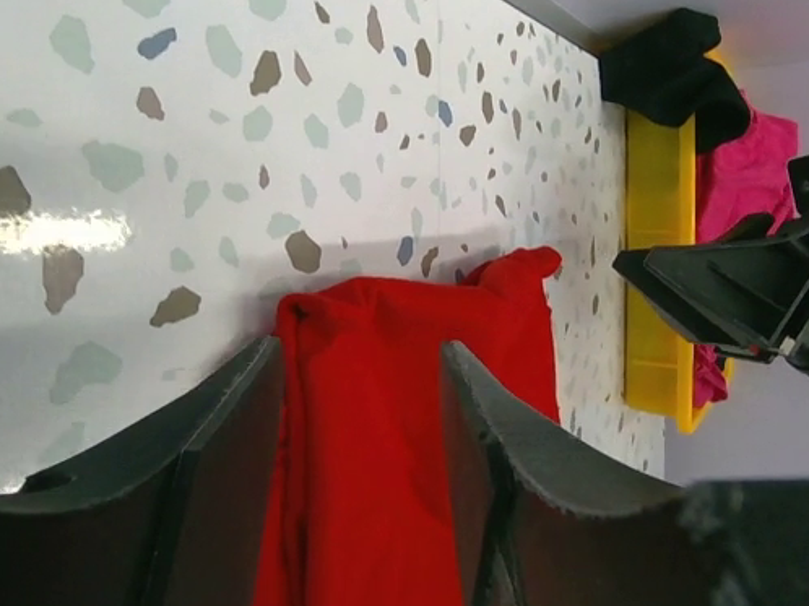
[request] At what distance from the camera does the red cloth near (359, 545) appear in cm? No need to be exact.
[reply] 25 cm from the camera.
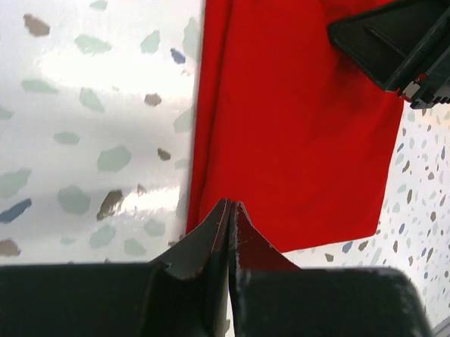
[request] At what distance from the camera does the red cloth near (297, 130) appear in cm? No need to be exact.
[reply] 24 cm from the camera.
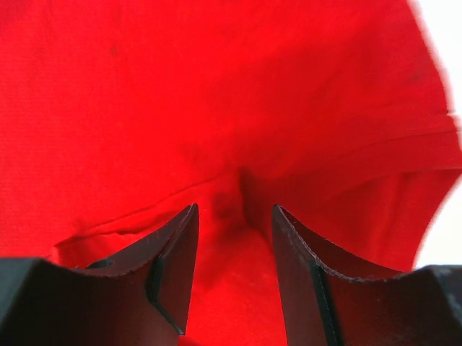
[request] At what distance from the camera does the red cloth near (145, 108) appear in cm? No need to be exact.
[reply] 17 cm from the camera.
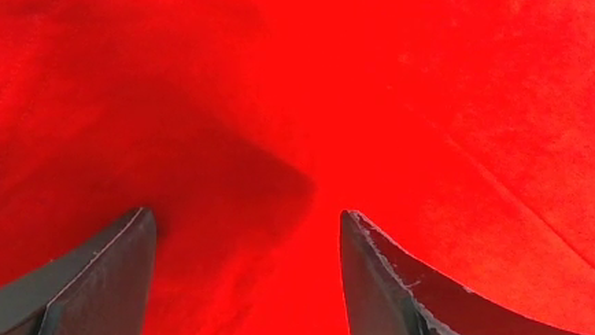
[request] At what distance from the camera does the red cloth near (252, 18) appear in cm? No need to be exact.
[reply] 14 cm from the camera.
